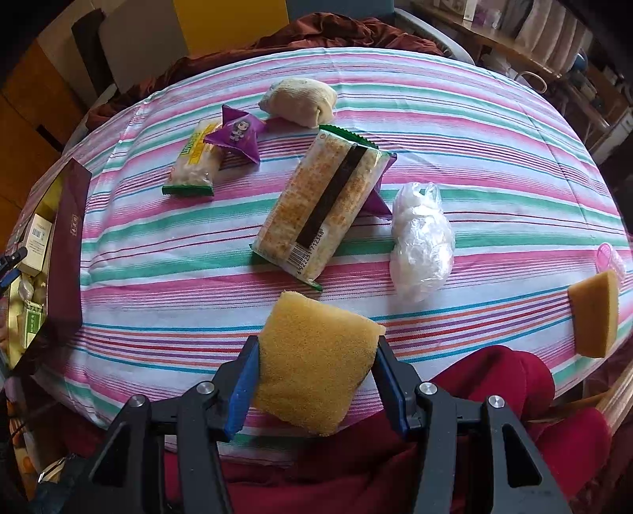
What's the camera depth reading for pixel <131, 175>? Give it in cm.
21.9 cm.

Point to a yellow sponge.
<314, 359>

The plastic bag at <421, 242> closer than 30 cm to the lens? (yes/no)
Yes.

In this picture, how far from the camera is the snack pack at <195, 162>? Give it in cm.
18.4 cm.

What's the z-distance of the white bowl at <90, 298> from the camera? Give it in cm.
I don't see any white bowl in this image.

